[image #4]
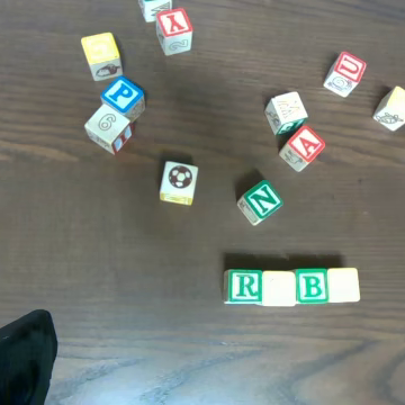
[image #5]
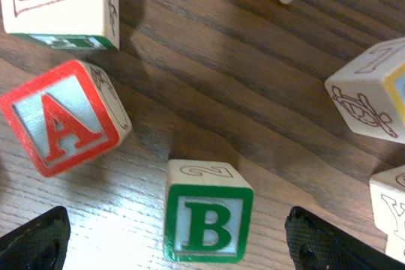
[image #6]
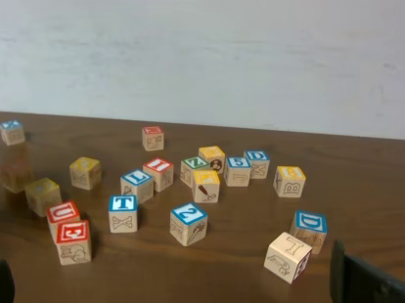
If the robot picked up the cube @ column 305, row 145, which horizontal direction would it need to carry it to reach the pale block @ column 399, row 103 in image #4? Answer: right
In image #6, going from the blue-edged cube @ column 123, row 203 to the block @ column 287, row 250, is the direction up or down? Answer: down
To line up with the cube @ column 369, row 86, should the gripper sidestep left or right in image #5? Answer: right
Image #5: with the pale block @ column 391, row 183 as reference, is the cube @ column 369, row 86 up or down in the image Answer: up
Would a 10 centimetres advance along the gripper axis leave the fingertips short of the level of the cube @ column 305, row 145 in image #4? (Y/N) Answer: Y
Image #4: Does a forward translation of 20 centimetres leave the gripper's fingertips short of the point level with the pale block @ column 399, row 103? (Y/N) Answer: Y
